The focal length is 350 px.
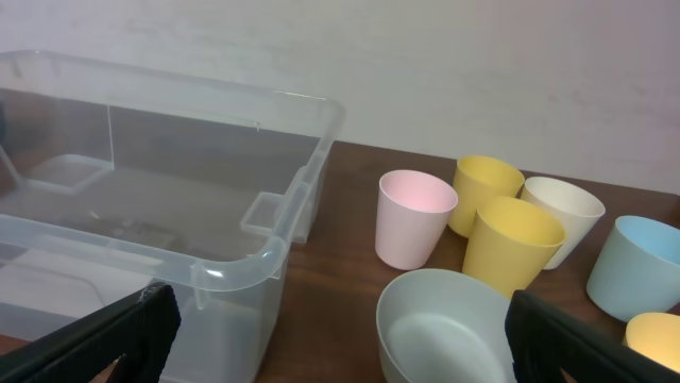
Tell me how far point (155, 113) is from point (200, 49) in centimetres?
21.0

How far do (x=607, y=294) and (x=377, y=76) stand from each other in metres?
0.403

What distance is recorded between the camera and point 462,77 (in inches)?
21.12

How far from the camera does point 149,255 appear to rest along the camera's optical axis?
15.6cm

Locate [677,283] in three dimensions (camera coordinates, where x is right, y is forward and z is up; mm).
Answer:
(285, 287, -78)

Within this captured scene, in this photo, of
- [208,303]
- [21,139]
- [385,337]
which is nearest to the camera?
[208,303]

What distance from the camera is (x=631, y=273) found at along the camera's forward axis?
307 millimetres

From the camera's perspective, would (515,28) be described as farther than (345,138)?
No

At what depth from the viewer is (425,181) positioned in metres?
0.360

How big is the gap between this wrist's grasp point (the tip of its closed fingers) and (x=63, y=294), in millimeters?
185

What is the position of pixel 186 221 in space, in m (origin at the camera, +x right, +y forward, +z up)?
(-0.166, 0.379, -0.035)

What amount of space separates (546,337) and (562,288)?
348mm

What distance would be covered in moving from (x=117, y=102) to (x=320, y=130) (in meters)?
0.238

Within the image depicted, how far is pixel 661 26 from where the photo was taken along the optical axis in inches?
19.09

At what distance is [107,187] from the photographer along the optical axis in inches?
16.20

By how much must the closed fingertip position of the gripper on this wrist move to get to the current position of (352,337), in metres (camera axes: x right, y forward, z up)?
(0.013, 0.188, -0.086)

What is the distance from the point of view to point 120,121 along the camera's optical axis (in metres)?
0.405

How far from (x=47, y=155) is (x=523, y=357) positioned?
1.730ft

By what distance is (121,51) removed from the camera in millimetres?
569

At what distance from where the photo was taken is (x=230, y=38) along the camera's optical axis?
21.10 inches

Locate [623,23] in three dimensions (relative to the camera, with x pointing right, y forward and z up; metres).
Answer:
(0.407, 0.486, 0.236)

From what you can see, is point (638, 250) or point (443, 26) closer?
point (638, 250)

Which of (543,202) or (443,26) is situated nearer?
(543,202)

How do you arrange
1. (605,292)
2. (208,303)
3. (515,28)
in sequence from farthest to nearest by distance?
(515,28) > (605,292) > (208,303)

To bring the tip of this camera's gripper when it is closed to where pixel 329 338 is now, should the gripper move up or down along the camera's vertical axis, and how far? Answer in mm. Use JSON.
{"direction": "down", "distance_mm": 86}

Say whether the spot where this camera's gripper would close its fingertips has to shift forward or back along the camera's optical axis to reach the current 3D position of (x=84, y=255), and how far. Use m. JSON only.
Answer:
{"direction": "forward", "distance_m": 0.061}

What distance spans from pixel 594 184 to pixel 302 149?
1.759ft
